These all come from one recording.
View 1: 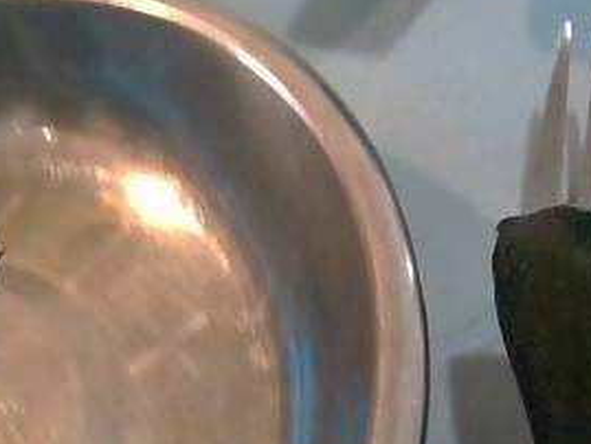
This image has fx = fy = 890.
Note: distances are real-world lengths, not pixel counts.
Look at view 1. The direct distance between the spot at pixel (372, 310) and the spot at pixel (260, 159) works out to 4.0 centimeters.
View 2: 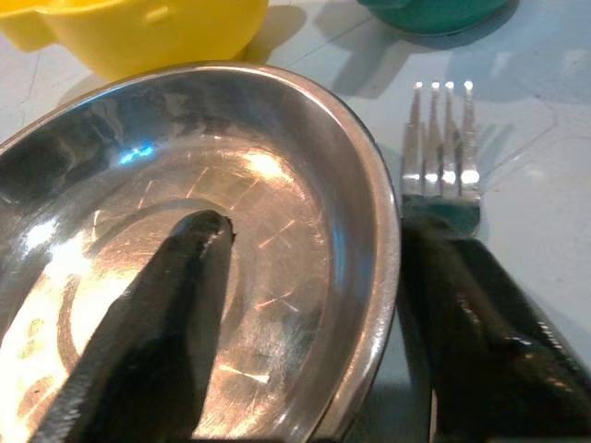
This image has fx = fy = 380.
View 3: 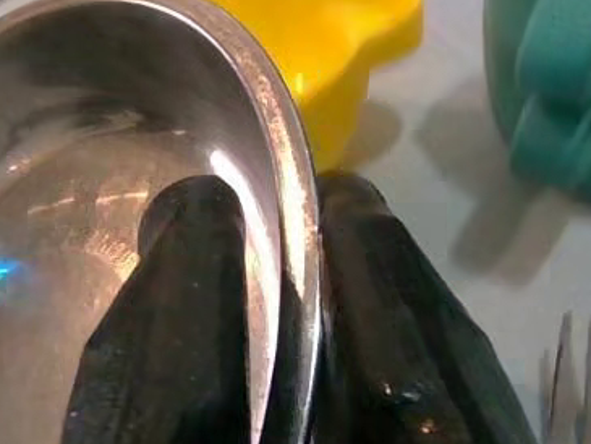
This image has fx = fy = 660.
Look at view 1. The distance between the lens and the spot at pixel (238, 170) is 13.4 centimeters.
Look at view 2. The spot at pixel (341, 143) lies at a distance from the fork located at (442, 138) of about 4.0 centimeters.
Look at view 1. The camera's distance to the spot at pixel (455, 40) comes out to 16.7 centimeters.
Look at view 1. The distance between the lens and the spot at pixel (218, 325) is 13.2 centimeters.
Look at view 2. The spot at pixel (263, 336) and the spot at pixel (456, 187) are 7.0 centimeters apart.
